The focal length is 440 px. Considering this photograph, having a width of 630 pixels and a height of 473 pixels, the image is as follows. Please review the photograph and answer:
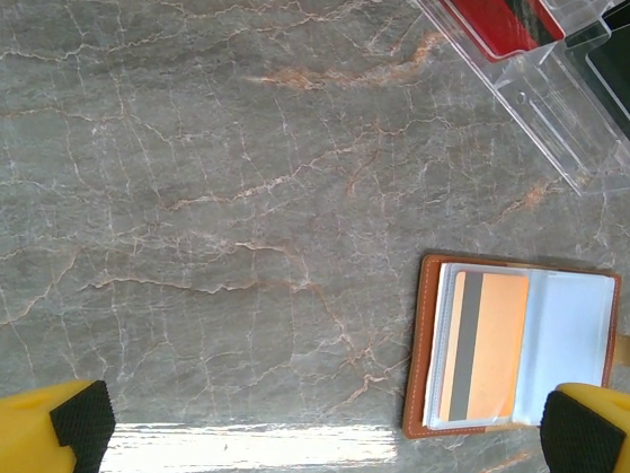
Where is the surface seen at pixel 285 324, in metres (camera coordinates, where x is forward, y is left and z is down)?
(0.225, 0.015, 0.045)

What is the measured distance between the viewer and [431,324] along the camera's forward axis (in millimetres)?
246

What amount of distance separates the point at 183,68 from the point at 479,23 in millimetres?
152

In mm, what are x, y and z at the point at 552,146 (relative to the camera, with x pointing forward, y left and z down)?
(275, -150, -57)

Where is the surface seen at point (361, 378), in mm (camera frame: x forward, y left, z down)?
(241, -25, 78)

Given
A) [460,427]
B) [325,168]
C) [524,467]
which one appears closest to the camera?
[325,168]

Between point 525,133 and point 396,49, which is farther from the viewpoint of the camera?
point 525,133

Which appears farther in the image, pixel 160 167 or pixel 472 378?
pixel 472 378

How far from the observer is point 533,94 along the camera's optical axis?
0.267 metres

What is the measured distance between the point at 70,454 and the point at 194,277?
0.130m

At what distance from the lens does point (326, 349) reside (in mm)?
233

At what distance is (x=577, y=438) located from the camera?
8.1 cm

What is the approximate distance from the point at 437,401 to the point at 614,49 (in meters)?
0.207

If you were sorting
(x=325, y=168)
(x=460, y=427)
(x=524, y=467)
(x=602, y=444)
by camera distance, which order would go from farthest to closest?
(x=524, y=467)
(x=460, y=427)
(x=325, y=168)
(x=602, y=444)

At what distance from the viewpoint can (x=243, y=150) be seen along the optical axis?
0.696 feet

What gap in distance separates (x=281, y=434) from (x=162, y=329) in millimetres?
82

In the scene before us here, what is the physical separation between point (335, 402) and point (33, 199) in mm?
173

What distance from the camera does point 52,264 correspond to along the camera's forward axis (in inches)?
7.43

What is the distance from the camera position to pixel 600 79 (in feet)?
0.786

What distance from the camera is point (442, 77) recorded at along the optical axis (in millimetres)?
246

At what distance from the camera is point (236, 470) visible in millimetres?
221

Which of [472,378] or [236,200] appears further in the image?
[472,378]

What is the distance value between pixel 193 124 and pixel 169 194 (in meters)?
0.034
